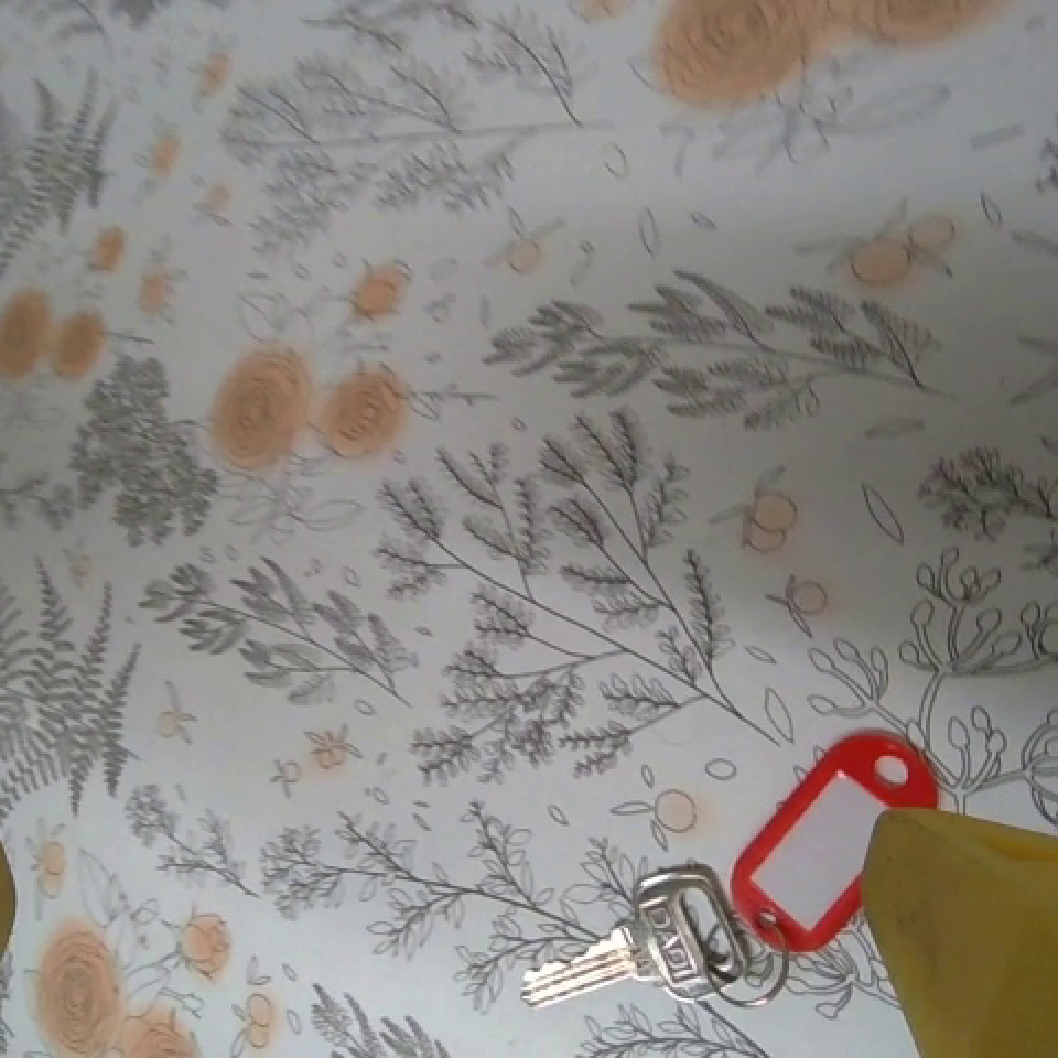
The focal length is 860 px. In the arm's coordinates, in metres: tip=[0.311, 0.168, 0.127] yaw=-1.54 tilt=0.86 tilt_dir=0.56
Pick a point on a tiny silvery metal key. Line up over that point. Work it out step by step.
Tiny silvery metal key: at (657, 946)
Going straight down, the gripper lands at: (698, 809)
Gap right in the picture ≈ -0.012 m
Gap up in the picture ≈ -0.029 m
Picture right, in the arm's axes = (cos(yaw), sin(yaw)) = (cos(-1.54), sin(-1.54)) = (0.031, -1.000)
Picture up, in the arm's axes = (-sin(yaw), cos(yaw)) = (1.000, 0.031)
Move = gap right × picture right + gap up × picture up = -0.012 × (0.031, -1.000) + (-0.029) × (1.000, 0.031) = (-0.029, 0.011) m
Target = tip + move = (0.311, 0.168) + (-0.029, 0.011) = (0.282, 0.179) m
Length of the move = √((-0.029)² + 0.011²) = 0.031 m
Lined up already (within 0.02 m)? 0.031 ≥ 0.02, so no
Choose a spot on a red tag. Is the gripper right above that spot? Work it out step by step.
Red tag: at (796, 887)
Going straight down, the gripper lands at: (698, 809)
Gap right in the picture ≈ 0.019 m
Gap up in the picture ≈ -0.016 m
Picture right, in the arm's axes = (cos(yaw), sin(yaw)) = (cos(-1.54), sin(-1.54)) = (0.031, -1.000)
Picture up, in the arm's axes = (-sin(yaw), cos(yaw)) = (1.000, 0.031)
Move = gap right × picture right + gap up × picture up = 0.019 × (0.031, -1.000) + (-0.016) × (1.000, 0.031) = (-0.015, -0.019) m
Target = tip + move = (0.311, 0.168) + (-0.015, -0.019) = (0.296, 0.149) m
Length of the move = √((-0.015)² + (-0.019)²) = 0.024 m
Lined up (within 0.02 m)? 0.024 ≥ 0.02, so no
